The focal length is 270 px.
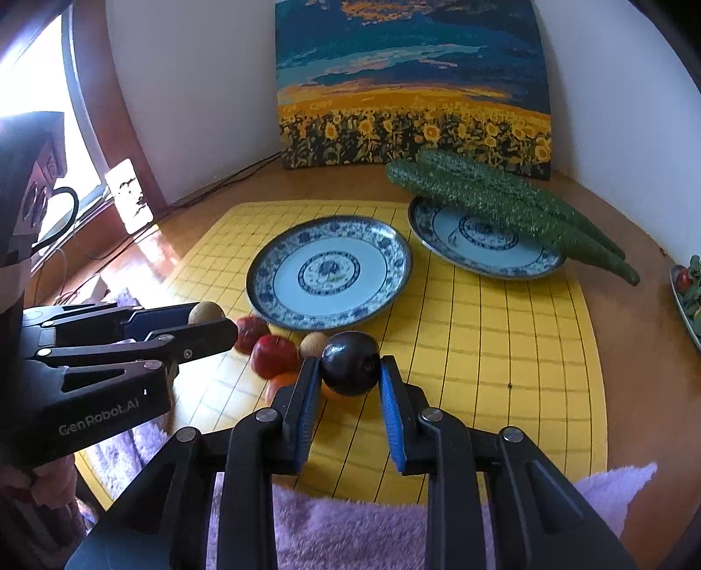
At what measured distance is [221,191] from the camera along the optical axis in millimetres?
459

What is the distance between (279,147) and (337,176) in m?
0.222

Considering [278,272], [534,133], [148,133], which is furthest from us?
[148,133]

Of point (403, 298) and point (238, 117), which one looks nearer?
point (403, 298)

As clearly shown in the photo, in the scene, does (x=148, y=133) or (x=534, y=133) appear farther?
(x=148, y=133)

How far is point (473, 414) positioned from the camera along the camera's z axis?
0.144 meters

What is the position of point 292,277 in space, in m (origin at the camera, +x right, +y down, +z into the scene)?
(-0.055, -0.016, 0.243)

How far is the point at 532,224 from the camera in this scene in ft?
0.635

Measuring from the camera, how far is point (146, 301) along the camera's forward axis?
262 mm

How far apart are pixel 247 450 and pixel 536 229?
9.95 inches

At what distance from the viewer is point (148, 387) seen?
67 millimetres

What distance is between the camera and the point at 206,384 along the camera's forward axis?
0.594 feet

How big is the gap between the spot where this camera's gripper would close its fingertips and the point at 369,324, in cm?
7.6

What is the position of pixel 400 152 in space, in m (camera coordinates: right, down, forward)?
(0.081, -0.237, 0.401)

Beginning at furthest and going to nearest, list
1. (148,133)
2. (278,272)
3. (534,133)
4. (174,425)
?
(148,133)
(534,133)
(278,272)
(174,425)

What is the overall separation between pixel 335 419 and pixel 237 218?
12.29 inches

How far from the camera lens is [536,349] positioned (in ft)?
0.537

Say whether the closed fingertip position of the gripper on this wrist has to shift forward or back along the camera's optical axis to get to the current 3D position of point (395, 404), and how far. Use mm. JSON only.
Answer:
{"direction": "back", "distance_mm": 43}

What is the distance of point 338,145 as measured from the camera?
420mm

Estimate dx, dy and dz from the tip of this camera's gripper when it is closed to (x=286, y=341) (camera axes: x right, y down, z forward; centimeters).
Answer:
(-4.4, -0.6, 4.2)

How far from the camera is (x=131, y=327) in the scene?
4.43 inches

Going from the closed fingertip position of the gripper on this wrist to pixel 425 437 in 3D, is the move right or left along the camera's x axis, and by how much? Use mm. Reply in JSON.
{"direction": "right", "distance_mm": 21}

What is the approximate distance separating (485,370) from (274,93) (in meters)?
0.598

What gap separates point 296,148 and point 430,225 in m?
0.321

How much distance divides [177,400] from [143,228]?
1.488ft

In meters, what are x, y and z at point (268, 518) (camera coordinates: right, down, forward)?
(-0.019, 0.051, 0.043)
